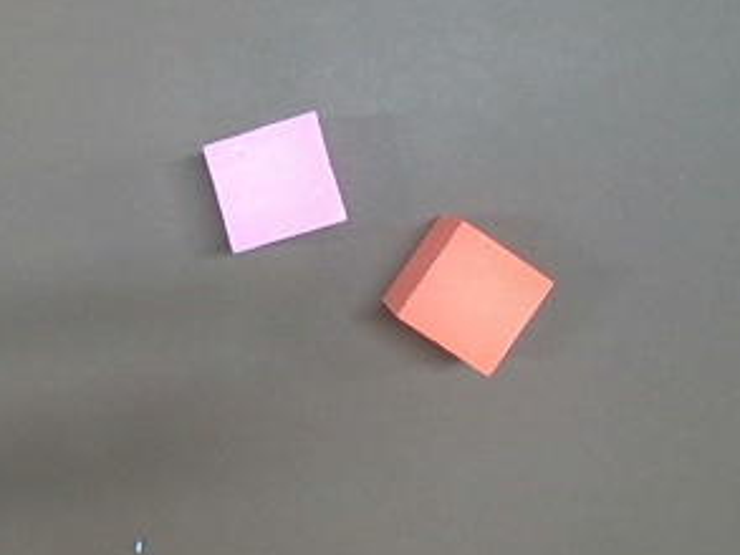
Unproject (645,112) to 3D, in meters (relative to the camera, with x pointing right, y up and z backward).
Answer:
(0.157, 0.096, -0.592)

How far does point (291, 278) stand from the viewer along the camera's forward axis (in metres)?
0.577

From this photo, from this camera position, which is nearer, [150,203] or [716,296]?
[150,203]

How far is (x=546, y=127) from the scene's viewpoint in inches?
23.09

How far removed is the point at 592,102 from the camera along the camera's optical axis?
588 mm

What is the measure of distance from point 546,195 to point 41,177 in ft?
0.971

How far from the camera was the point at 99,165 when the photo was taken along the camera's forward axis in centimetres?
55.7

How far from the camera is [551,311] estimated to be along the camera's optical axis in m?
0.598

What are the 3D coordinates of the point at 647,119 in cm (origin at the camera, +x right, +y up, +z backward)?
(15.9, 9.2, -59.3)

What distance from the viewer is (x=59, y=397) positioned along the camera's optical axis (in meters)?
0.568

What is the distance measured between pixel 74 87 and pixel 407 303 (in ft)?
0.751

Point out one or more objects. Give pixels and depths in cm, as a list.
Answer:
- orange cube (468, 291): 53.0 cm
- loose pink block (271, 180): 51.3 cm

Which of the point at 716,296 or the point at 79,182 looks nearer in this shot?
the point at 79,182

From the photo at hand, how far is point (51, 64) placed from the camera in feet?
1.794

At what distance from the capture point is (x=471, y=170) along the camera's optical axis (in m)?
0.584

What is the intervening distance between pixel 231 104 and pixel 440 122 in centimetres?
12.2

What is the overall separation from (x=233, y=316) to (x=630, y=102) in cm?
26.2

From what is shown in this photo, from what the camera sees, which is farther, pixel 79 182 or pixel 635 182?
pixel 635 182
